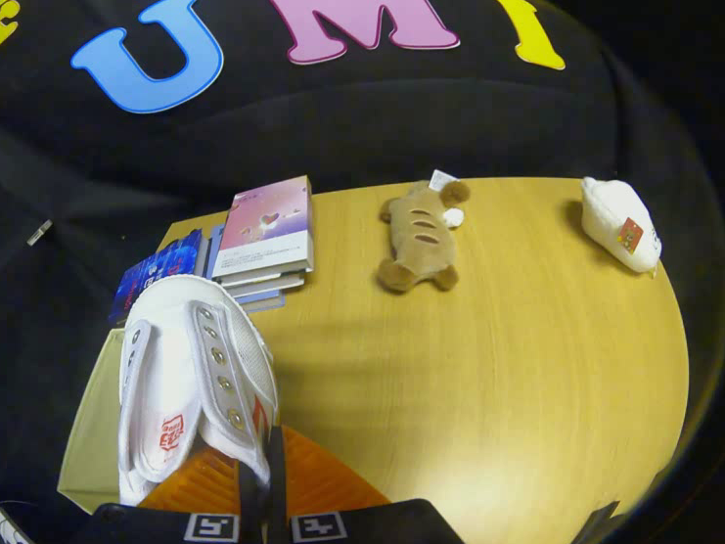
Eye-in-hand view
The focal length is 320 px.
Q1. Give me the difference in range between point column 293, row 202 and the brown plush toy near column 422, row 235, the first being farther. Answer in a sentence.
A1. That's about 3.2in.

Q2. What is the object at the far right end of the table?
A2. It is a white plush toy with a red tag.

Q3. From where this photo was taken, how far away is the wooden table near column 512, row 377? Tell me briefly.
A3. Around 14.6in.

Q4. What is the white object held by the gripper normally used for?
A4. It is a shoe, normally worn on the foot.

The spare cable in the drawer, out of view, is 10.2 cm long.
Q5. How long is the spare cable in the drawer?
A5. 10.2 cm

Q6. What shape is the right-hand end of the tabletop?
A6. The right-hand end of the tabletop is rounded.

